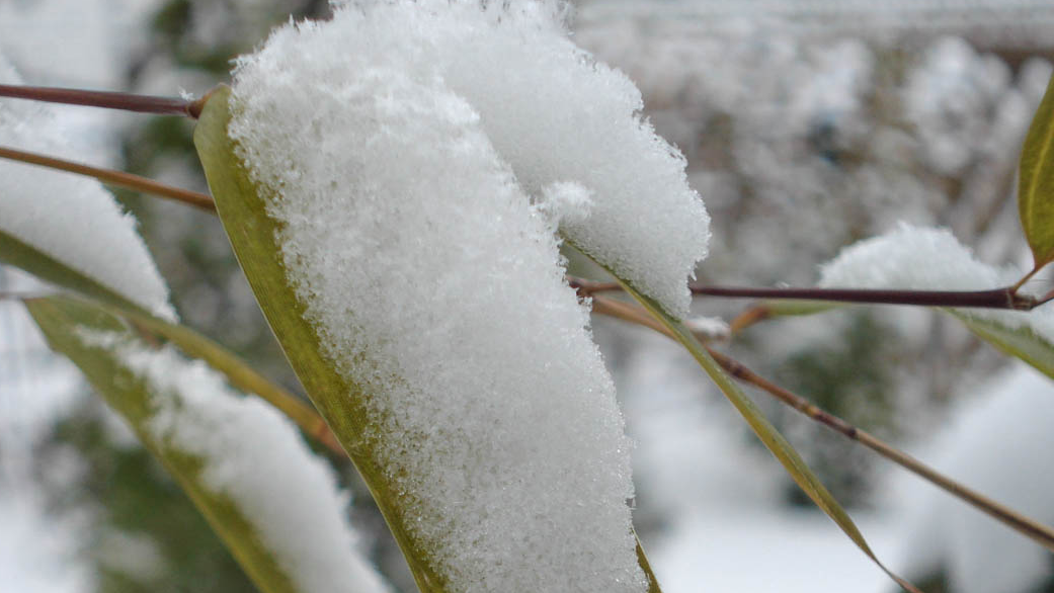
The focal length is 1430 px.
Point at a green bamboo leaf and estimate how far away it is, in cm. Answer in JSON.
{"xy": [280, 583], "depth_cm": 15.5}
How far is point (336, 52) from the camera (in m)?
0.12
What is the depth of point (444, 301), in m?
0.11
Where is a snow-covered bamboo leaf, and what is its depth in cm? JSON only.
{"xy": [293, 557], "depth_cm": 15.9}
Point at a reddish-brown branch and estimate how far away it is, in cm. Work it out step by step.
Pixel: (848, 294)
Opposite edges: (573, 286), (1035, 303)
Apparent size = √((1035 - 573)² + (303 - 286)²) = 462 px
Physical size ≈ 4.4 cm
Depth = focal length × physical size / apparent size = 1430 × 4.4 / 462 = 13.6 cm
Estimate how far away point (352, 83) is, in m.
0.12
